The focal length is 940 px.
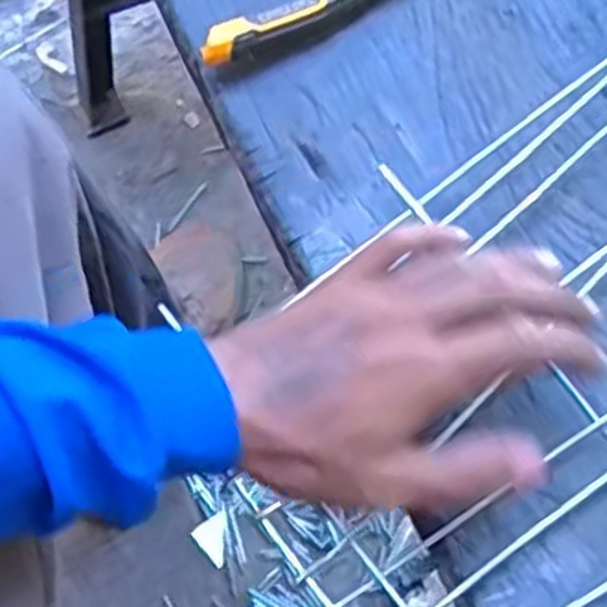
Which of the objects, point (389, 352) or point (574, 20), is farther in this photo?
point (574, 20)

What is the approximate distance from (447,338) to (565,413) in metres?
0.10

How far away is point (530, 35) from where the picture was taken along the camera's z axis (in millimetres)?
526

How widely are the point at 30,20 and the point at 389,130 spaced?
66.7 centimetres

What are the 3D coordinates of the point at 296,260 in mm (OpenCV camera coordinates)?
(-4, -21, 473)

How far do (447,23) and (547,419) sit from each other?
0.744ft

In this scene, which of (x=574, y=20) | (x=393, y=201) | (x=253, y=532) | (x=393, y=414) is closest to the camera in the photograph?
(x=393, y=414)

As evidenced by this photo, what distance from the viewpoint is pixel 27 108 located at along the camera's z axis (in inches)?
15.80

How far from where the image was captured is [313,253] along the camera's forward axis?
1.540 feet

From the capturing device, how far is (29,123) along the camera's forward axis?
0.40 m

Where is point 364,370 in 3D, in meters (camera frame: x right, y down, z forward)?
(0.023, 0.026, 0.363)

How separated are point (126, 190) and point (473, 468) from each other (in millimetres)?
640

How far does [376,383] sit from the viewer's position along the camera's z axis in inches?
14.21

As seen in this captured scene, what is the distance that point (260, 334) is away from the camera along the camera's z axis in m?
0.39

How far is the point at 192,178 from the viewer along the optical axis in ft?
3.07

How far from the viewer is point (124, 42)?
100.7cm

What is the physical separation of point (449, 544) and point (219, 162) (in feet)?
1.95

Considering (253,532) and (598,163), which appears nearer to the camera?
(598,163)

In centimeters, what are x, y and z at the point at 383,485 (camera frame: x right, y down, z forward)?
(3.1, 7.1, 36.9)

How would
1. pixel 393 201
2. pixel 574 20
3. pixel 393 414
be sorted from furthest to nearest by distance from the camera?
pixel 574 20
pixel 393 201
pixel 393 414

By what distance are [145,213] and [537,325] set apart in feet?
2.00

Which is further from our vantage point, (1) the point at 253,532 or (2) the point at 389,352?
(1) the point at 253,532

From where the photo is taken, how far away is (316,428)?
0.36 metres
